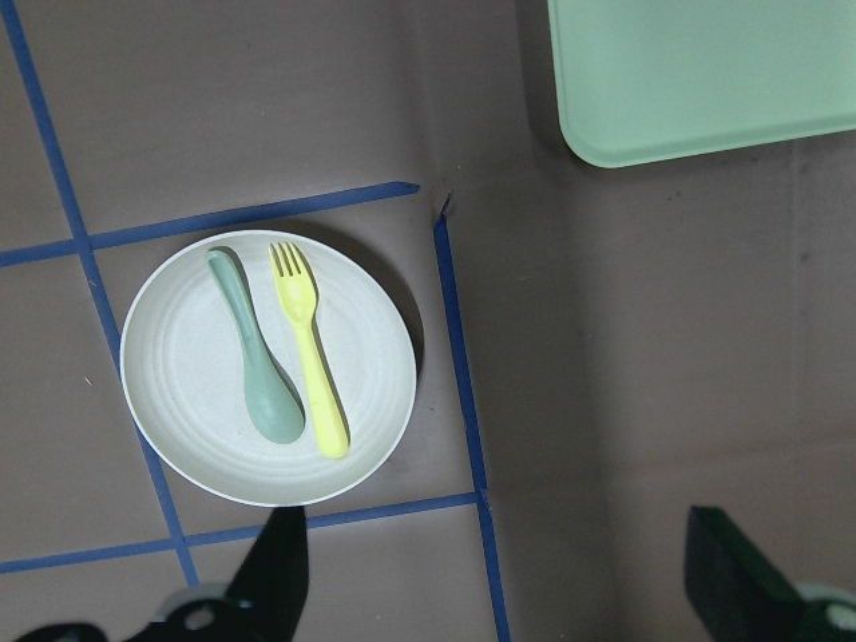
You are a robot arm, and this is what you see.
Q1. Suppose a half-photo thumbnail must exclude the plate at [182, 368]. Which half, right or left, should it show?
A1. Right.

Q2. Imagine arms parked at each side of the frame. Which arm, right or left, would need to stretch less to reach the plate at [182, 368]?
A2. Left.

Q3. Would nudging the camera rightward bring the pale green tray at [664, 79] closer to the middle of the view?
A3. Yes.

